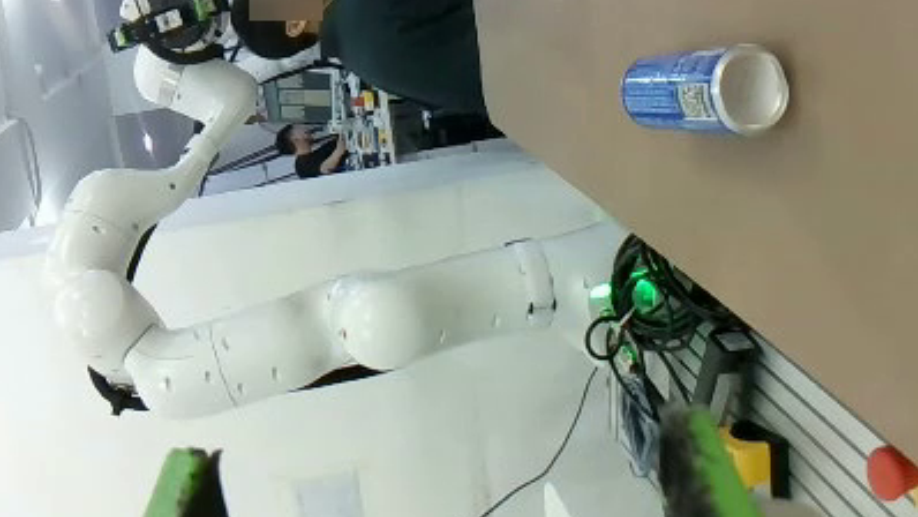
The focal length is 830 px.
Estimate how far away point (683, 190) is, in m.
0.612
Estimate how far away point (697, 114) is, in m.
0.469
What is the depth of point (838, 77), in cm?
40.6
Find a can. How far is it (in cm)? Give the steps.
Position in the image: (732, 88)
Edges: (704, 51), (704, 130)
Size in pixels = 130 − 51 = 79 px
Real size ≈ 4.6 cm
Distance = focal length × real size / size in pixels = 830 × 4.6 / 79 = 48.3 cm
